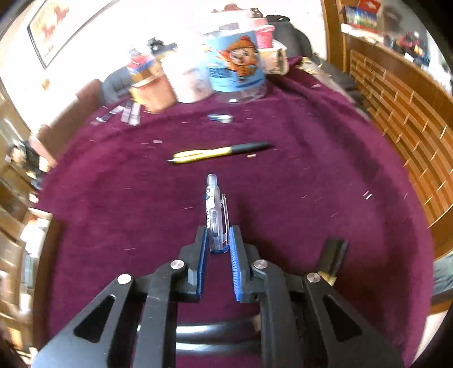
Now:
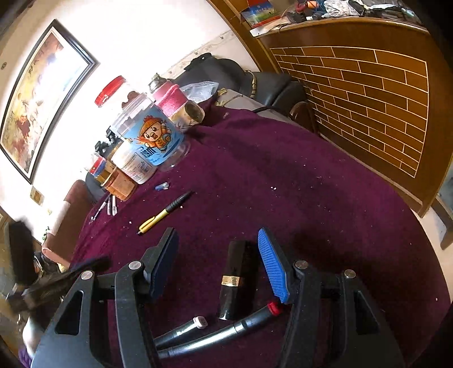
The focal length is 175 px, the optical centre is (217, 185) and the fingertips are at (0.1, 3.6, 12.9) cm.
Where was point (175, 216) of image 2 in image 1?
[238, 162]
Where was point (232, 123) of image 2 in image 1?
[328, 99]
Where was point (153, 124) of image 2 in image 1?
[246, 47]
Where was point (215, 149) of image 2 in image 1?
[305, 114]
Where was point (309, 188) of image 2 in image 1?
[401, 220]
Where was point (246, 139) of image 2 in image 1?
[348, 126]
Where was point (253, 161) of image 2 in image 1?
[351, 153]
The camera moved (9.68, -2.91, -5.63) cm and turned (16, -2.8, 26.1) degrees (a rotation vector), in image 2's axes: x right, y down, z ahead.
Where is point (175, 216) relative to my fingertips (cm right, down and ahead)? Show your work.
Match in image 1: (238, 162)
Lens distortion: small
With the camera's turn undone = (238, 162) rotated by (-16, 2.8, -26.1) degrees = (245, 201)
Parallax in x = 245 - 175 = 70 px
Pixels from centre = 245 - 217 = 28 px
Depth = (focal length * move right - pixels from centre * move ahead) / parallax = (175 * 9.68 - 28 * (-5.63)) / 70 = (1694 - (-157.64)) / 70 = 1851.64 / 70 = 26.5 cm
Right of the camera ≈ -6.5 cm
Down from the camera ≈ 4.8 cm
From the fingertips = (right, down, depth) - fingertips = (-6.5, 4.8, 26.5) - (0.1, 3.6, 12.9) = (-6.6, 1.2, 13.6) cm
Is that point where the fingertips would close? no
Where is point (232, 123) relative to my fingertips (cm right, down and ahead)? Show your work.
Match in image 1: (328, 99)
Lens distortion: too large to triangulate
Depth ≈ 29.0 cm
Right of the camera ≈ 2.6 cm
Down from the camera ≈ -10.9 cm
From the fingertips = (right, down, depth) - fingertips = (2.6, -10.9, 29.0) - (0.1, 3.6, 12.9) = (2.5, -14.5, 16.1) cm
Is that point where the fingertips would close? no
